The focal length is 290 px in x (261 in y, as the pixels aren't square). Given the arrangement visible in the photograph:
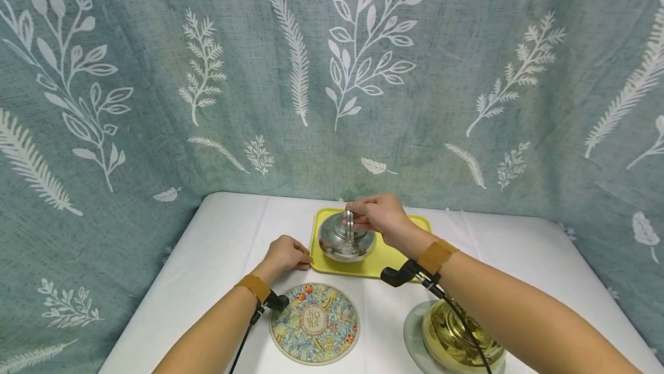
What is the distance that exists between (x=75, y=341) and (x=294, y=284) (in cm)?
39.7

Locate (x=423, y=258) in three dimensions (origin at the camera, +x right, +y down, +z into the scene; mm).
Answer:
(130, 113, 423)

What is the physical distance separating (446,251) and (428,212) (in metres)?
0.46

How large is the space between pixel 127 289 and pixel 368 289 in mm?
504

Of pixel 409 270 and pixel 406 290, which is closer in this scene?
pixel 409 270

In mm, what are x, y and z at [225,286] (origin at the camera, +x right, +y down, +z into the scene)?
(-239, 246, 624)

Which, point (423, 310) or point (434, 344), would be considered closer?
point (434, 344)

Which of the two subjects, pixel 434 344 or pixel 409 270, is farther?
pixel 434 344

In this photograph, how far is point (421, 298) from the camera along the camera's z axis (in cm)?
63.1

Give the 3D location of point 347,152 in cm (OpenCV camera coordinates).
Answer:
(3.7, -9.5, 72.7)

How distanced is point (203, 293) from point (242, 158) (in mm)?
381

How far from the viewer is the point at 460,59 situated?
1.792ft

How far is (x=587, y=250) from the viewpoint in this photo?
2.574ft

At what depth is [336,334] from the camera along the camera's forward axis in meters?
0.56

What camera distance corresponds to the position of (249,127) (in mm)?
691

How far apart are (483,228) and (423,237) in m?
0.47

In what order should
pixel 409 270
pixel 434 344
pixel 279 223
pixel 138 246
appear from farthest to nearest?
pixel 279 223, pixel 138 246, pixel 434 344, pixel 409 270

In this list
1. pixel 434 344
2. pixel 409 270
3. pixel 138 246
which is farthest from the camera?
pixel 138 246

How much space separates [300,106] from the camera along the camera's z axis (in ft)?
2.12

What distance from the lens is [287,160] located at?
758 millimetres

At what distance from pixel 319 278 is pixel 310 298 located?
5.5cm

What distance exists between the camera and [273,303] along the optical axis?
0.54 metres

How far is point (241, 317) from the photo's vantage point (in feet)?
1.45
